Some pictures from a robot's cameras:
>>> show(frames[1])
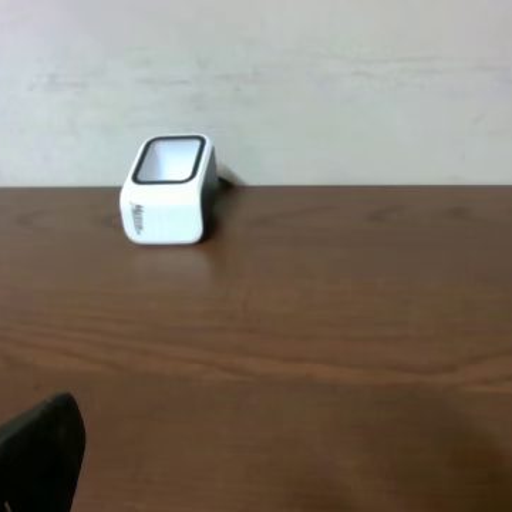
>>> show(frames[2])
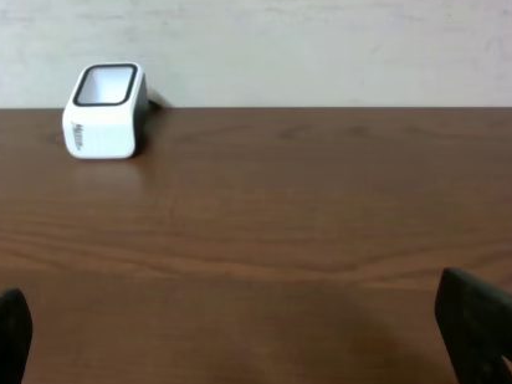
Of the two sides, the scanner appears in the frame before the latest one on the left.
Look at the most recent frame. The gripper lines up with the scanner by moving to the left.
